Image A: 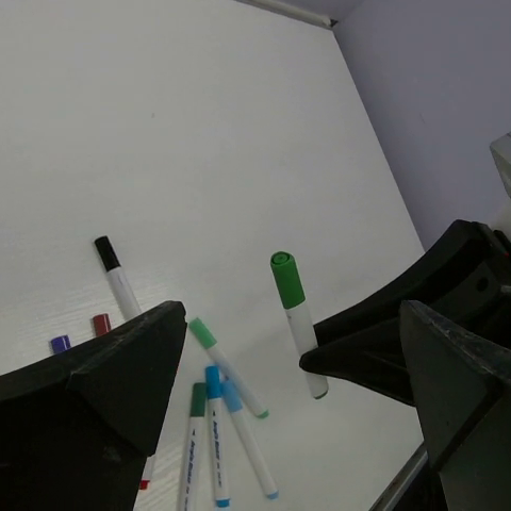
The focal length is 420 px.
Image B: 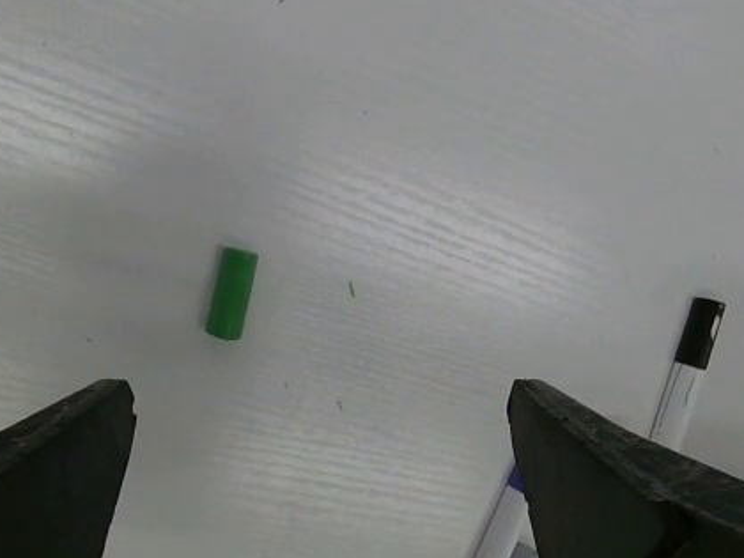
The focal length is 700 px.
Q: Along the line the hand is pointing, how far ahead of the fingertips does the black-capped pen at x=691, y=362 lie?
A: 89 mm
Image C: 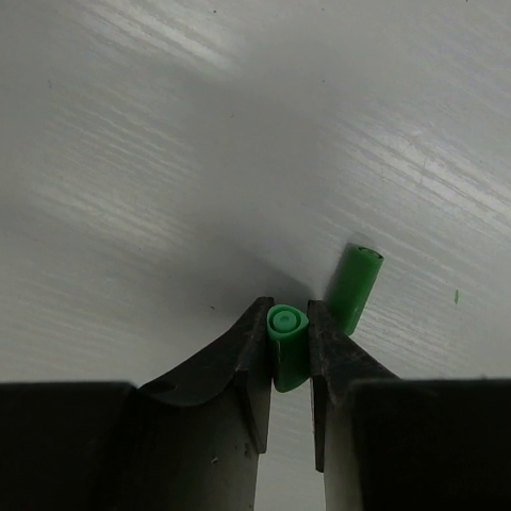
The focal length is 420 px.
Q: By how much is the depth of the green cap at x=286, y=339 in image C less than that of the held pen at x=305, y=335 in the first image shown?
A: 114 mm
